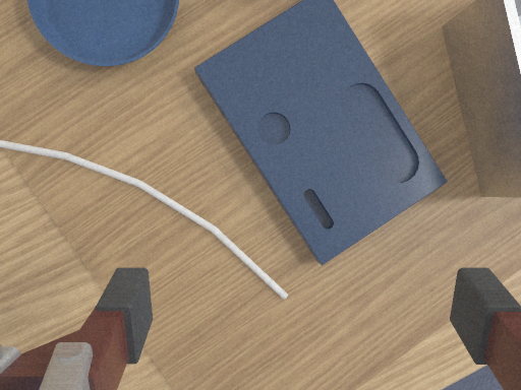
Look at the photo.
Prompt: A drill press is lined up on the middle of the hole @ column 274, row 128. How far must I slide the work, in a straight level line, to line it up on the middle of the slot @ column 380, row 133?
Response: 63 mm

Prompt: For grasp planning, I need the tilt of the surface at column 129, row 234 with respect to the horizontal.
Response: 0°

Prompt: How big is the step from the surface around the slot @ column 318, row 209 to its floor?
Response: 7 mm

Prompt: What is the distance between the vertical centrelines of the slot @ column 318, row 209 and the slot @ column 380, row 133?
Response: 58 mm

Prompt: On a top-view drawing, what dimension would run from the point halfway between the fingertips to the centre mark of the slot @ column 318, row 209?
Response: 40 mm

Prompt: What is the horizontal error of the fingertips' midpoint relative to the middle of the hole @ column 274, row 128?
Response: 66 mm

